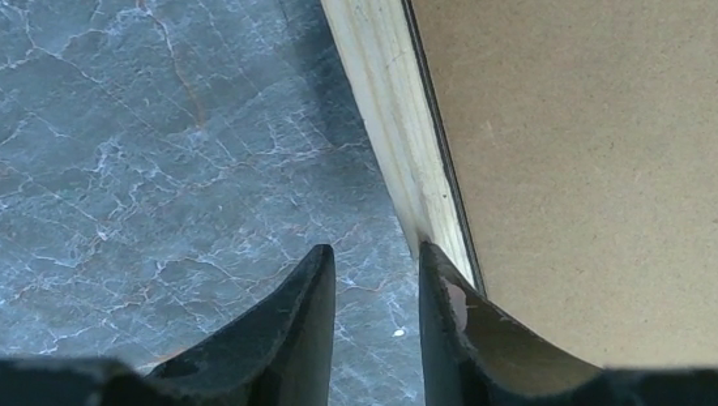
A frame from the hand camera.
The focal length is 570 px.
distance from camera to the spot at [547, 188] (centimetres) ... 15.9
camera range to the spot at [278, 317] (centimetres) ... 9.5
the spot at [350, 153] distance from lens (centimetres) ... 15.6
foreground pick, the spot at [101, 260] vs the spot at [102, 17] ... spot at [102, 17]
